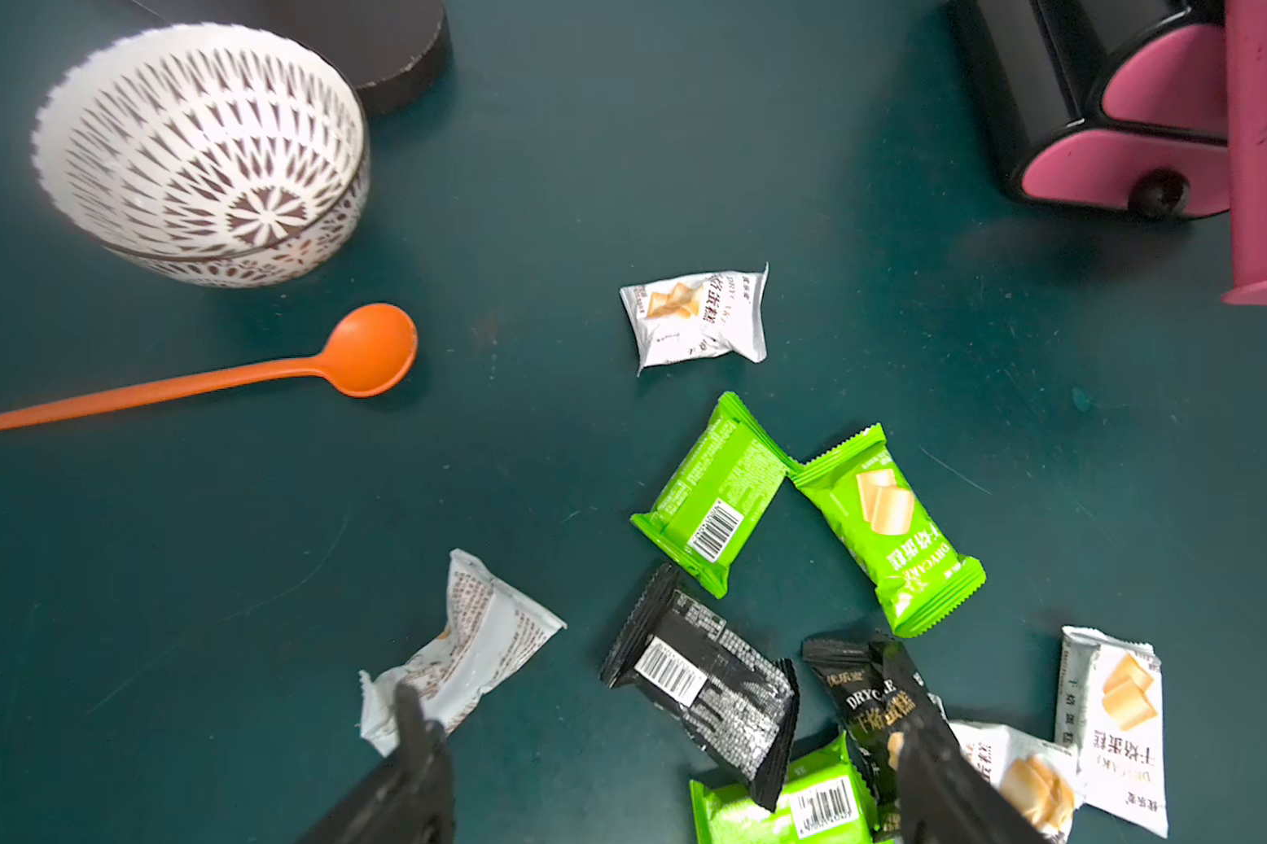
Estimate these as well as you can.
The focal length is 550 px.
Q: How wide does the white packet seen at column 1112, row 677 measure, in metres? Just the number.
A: 0.049
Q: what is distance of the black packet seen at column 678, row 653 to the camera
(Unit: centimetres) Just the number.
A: 22.0
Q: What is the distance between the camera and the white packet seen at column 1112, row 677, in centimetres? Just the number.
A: 25.5
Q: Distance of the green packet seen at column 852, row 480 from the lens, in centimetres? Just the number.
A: 26.4
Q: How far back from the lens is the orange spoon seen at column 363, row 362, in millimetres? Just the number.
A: 242
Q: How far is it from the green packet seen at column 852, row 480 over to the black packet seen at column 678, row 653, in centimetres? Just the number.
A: 11.3
